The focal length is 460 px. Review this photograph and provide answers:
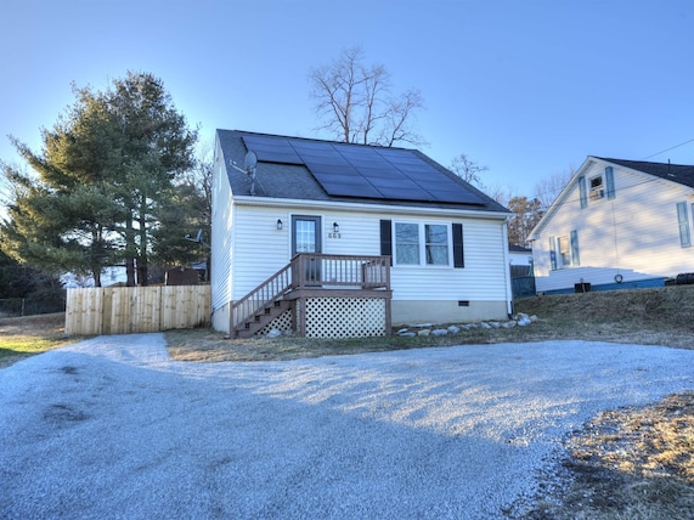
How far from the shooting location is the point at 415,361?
7.03 meters

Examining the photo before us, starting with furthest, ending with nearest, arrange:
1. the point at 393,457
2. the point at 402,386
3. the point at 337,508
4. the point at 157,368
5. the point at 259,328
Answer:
the point at 259,328 → the point at 157,368 → the point at 402,386 → the point at 393,457 → the point at 337,508

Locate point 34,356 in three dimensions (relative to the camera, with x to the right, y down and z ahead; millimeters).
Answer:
(-5974, 1848, 8640)

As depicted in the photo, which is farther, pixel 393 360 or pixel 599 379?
pixel 393 360

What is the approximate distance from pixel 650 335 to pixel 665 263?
7792mm

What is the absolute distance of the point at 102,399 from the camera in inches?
192

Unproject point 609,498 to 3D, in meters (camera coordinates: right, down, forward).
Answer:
(1.44, 1.31, 2.56)

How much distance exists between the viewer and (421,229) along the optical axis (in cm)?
1289

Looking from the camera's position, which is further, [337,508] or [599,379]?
[599,379]

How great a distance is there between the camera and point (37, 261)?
18.4 meters

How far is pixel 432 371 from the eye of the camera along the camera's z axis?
242 inches

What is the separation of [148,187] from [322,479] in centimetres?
1849

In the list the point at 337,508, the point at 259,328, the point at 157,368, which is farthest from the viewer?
the point at 259,328

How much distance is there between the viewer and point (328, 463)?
313cm

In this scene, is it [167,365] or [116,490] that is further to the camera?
[167,365]

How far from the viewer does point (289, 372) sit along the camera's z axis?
6265 millimetres

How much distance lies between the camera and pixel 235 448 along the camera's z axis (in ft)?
11.1

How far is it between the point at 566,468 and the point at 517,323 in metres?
9.60

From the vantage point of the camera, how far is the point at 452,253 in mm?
13048

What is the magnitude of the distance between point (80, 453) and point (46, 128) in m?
21.8

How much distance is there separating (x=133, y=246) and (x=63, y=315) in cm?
752

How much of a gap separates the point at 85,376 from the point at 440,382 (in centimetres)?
473

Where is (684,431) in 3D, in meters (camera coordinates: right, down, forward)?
(2.55, 1.30, 3.52)
